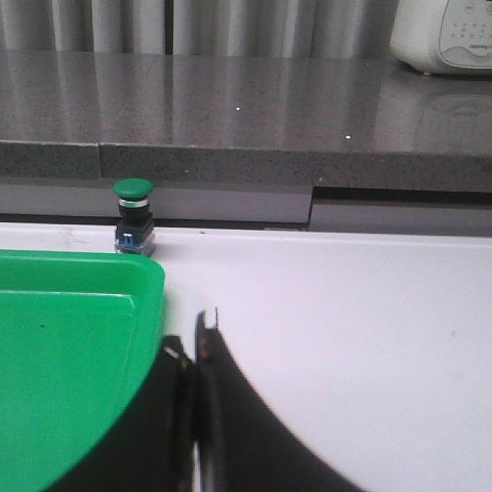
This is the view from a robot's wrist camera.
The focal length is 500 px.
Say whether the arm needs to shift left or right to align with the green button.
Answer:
Left.
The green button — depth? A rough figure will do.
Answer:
47 centimeters.
